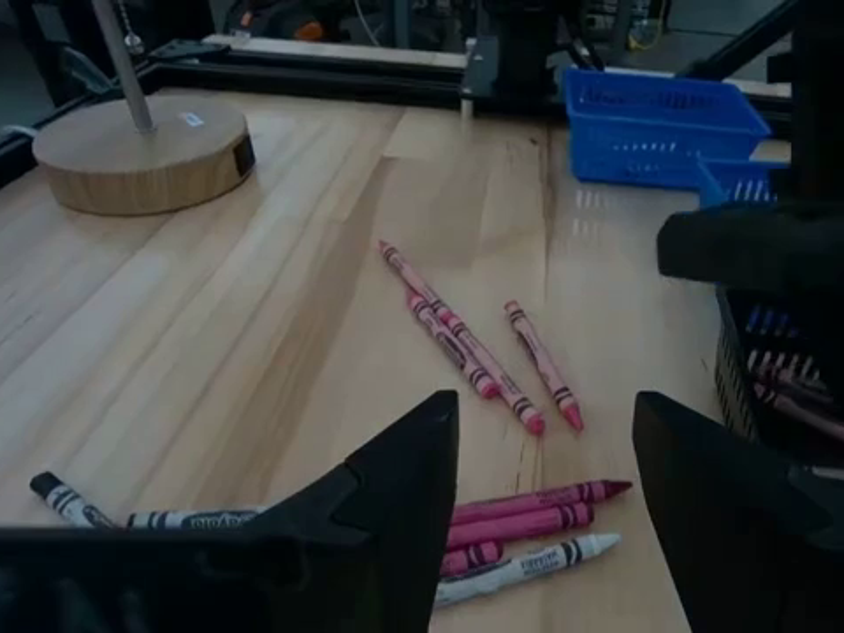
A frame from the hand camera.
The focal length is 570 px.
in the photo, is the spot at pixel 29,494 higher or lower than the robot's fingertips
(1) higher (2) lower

(2)

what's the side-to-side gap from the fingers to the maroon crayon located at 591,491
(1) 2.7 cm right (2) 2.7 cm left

(1)

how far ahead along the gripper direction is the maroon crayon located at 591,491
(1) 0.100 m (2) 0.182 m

(1)

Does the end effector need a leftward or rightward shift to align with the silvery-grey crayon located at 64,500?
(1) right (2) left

(2)

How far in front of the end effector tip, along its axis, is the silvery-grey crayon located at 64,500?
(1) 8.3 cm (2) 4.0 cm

(1)

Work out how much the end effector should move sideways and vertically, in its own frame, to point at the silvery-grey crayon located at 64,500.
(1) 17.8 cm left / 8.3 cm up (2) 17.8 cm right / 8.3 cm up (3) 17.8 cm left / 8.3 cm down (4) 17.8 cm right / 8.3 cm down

(3)

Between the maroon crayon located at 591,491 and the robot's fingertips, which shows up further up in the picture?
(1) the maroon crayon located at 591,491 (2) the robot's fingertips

(2)

